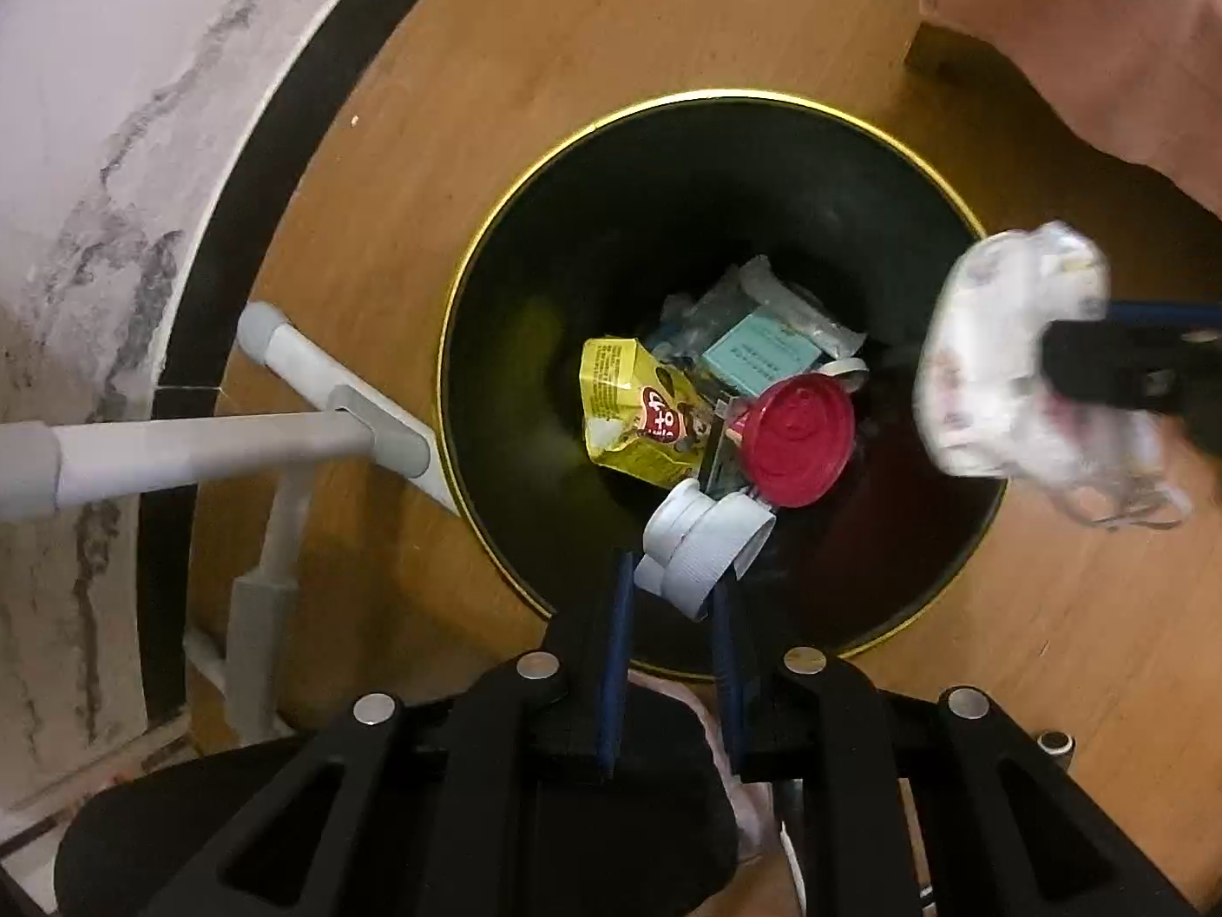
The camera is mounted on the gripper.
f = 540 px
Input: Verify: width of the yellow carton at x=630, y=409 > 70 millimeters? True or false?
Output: true
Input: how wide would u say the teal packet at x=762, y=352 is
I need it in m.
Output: 0.058 meters
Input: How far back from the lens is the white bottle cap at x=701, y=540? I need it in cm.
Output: 13.1 centimeters
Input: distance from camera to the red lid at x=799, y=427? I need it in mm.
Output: 343 millimeters
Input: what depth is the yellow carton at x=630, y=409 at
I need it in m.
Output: 0.335 meters
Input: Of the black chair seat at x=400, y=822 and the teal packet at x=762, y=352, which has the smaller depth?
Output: the black chair seat
